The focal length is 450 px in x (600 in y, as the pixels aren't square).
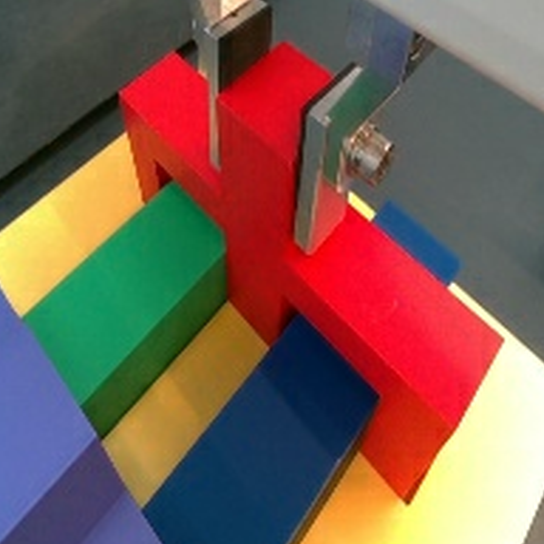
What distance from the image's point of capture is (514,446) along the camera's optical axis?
0.589 ft

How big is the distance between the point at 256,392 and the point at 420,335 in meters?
0.055

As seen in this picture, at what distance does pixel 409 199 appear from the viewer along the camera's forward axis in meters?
0.307

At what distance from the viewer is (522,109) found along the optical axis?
1.172 feet

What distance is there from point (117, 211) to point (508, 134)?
0.290 meters

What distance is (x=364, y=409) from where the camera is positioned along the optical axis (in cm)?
15.1

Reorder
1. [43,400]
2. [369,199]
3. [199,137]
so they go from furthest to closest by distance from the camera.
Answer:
[369,199] → [199,137] → [43,400]

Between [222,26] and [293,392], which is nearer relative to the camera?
[222,26]

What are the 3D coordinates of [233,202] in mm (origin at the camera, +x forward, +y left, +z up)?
(153, 13, 18)

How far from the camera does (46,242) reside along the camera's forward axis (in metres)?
0.205

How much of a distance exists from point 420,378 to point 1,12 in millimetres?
299

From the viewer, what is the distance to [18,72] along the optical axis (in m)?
0.281

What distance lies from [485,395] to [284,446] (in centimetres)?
9.6

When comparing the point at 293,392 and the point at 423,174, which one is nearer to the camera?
the point at 293,392

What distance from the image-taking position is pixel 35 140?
28.9cm

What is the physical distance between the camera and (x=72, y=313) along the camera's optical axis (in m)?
0.159

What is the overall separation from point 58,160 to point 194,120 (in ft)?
0.571

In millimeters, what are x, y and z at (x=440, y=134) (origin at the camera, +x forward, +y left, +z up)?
(337, -126, 77)

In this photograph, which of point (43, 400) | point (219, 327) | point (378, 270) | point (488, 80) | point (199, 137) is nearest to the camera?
point (43, 400)

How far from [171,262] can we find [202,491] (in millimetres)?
68

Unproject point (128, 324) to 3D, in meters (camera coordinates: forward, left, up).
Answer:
(0.159, 0.052, -0.014)

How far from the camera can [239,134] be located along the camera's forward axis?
0.131 meters

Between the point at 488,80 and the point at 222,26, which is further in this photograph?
the point at 488,80
